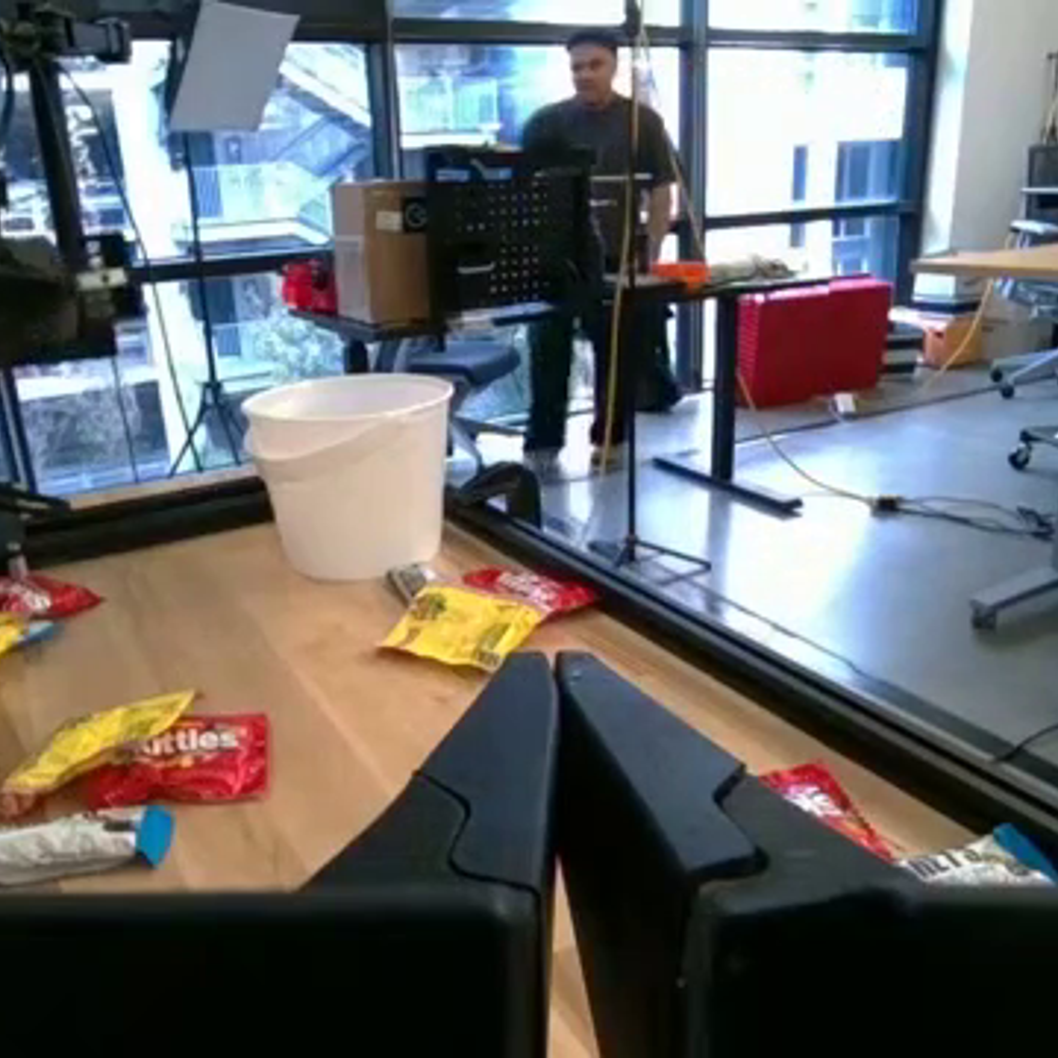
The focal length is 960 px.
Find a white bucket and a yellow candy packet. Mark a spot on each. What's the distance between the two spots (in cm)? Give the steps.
White bucket: at (345, 430), depth: about 59.7 cm
Yellow candy packet: at (462, 627), depth: about 54.2 cm
Difference across the image: about 13.9 cm
Depth difference = 59.7 - 54.2 = 5.5 cm
Distance = sqrt(difference across the image^2 + depth difference^2) = sqrt(13.9^2 + 5.5^2) = 14.9 cm
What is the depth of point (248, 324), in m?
3.666
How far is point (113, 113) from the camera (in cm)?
334.3
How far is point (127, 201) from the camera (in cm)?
343.7
